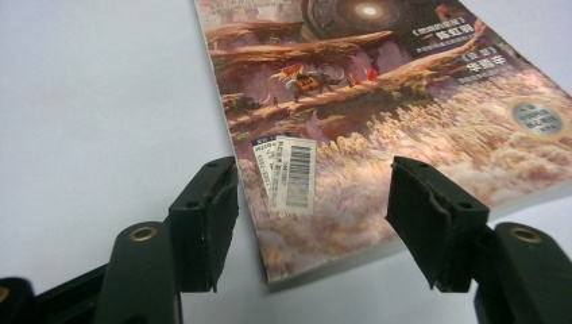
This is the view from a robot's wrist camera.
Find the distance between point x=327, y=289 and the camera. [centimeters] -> 11.5 centimeters
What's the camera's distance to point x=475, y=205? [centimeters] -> 6.3 centimeters
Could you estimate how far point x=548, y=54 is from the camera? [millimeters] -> 207 millimeters
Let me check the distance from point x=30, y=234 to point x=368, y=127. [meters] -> 0.162 meters
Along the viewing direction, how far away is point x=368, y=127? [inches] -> 6.1 inches
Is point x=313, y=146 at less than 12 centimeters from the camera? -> no
